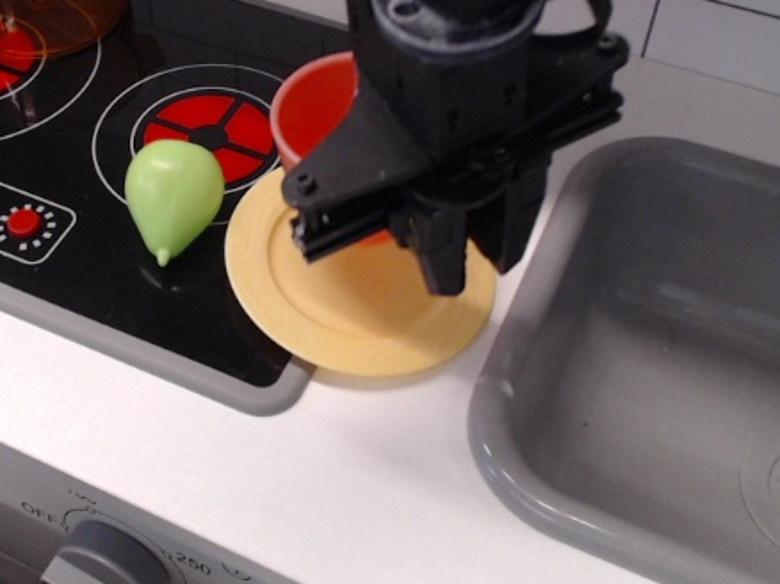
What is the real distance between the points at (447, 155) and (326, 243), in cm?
4.1
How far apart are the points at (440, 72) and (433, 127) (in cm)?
2.0
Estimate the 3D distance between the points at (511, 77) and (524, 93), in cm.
0.9
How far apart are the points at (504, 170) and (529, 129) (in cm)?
1.3
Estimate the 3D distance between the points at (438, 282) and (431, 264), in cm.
1.3
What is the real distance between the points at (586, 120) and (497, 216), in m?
0.037
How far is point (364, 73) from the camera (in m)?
0.299
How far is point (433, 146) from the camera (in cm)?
27.3
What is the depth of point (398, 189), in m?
0.290
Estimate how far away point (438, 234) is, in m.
0.295
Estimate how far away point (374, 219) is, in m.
0.295
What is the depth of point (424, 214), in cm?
28.7
